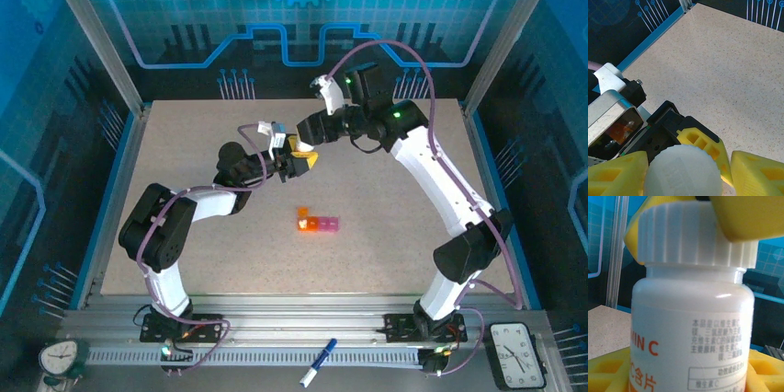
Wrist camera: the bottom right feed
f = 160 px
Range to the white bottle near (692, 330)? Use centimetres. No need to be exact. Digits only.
4
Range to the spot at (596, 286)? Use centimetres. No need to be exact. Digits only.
65
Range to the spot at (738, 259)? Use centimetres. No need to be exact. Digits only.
5
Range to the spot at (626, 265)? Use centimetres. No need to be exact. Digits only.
72
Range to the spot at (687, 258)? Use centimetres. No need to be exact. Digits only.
5
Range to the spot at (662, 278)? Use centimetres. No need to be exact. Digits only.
5
